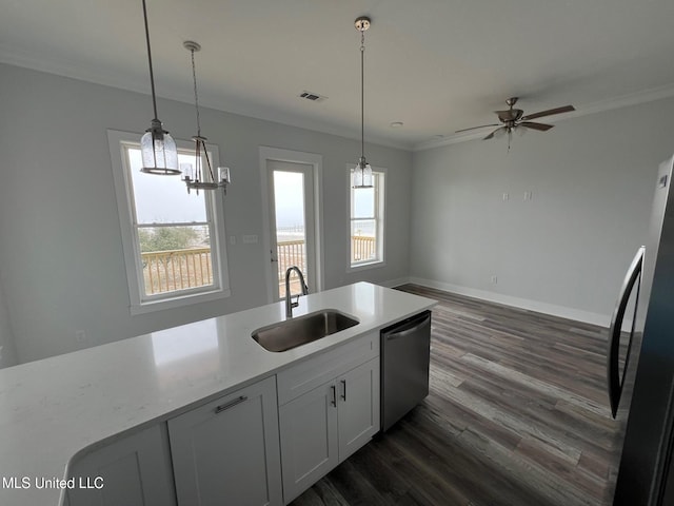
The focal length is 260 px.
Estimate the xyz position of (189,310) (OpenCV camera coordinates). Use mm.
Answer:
(-1709, 663, 3043)

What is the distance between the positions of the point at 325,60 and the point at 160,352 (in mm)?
2446

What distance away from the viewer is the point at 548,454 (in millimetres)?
1689

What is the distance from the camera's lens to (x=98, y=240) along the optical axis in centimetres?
250

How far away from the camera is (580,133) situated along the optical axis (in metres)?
3.39

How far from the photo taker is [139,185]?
2742mm

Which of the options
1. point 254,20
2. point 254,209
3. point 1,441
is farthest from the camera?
point 254,209

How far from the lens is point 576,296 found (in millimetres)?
3609

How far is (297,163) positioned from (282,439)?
3337 millimetres

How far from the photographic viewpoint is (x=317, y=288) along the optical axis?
4246 millimetres

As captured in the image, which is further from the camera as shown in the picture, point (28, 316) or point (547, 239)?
point (547, 239)

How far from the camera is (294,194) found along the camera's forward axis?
382 centimetres

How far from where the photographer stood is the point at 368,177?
2094 mm

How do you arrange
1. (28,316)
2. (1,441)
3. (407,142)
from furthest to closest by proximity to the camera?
(407,142) → (28,316) → (1,441)

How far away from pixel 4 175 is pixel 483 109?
15.9ft

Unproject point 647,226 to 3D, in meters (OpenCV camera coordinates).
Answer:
(3.61, -0.31, 3.07)

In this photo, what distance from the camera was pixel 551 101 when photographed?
3.11 meters

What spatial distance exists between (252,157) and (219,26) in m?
1.57

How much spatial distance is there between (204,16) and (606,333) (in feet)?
16.7

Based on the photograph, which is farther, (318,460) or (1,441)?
(318,460)

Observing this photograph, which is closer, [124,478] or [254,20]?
[124,478]

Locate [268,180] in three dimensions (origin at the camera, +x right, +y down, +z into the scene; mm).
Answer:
(-922, -964, 3521)

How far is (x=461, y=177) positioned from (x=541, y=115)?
2.08 metres
